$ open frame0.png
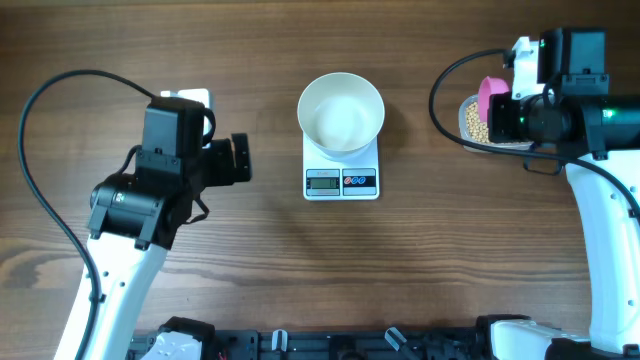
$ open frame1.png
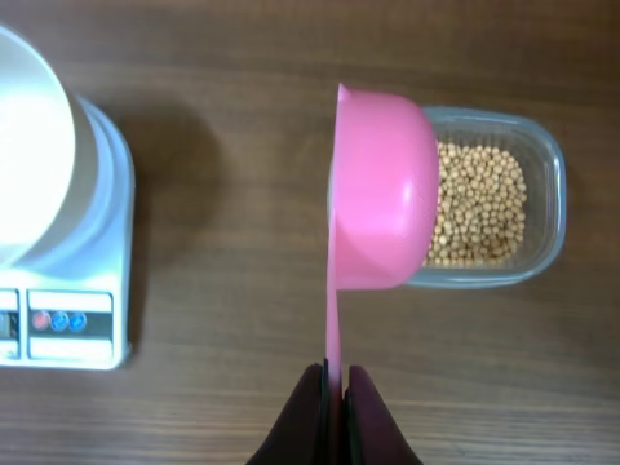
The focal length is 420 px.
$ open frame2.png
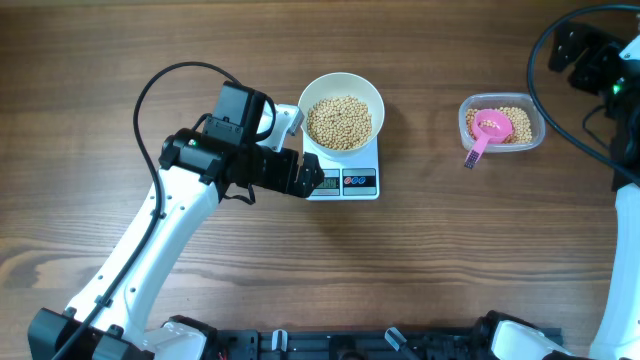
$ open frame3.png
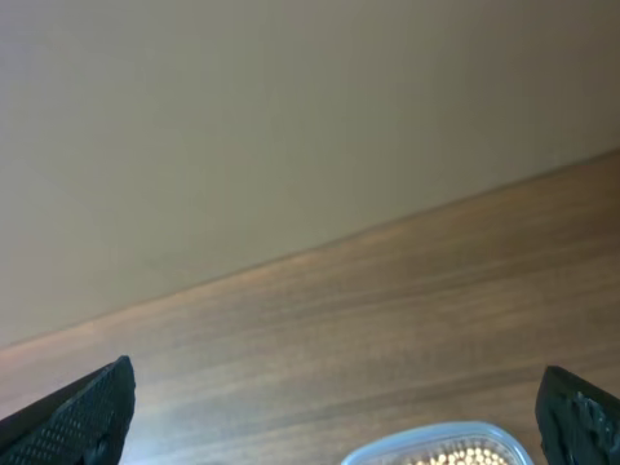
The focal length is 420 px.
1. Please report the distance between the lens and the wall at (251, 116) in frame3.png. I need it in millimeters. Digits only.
441
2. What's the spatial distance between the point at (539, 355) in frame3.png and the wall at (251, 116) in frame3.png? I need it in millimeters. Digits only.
380
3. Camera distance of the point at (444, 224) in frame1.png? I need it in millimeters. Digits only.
301
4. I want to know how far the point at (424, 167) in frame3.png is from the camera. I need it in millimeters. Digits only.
511
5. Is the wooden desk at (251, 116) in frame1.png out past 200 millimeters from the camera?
yes
